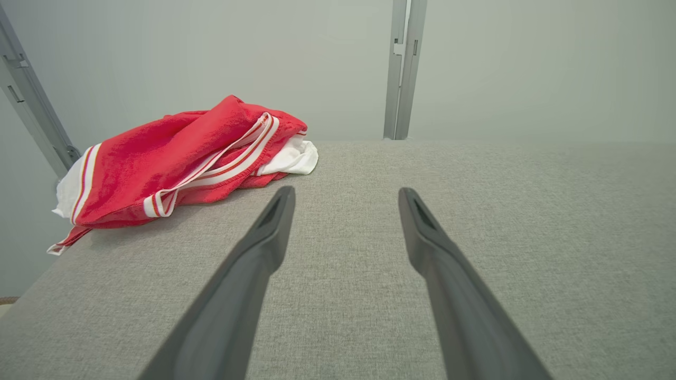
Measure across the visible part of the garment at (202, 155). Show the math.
True size: about 32.3 cm
Edges: (59, 202), (304, 123)
Size in pixels = sqrt((304 - 59)^2 + (202 - 123)^2) = 257 px
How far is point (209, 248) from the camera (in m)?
0.25
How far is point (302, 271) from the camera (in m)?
0.22
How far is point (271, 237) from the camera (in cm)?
8.0
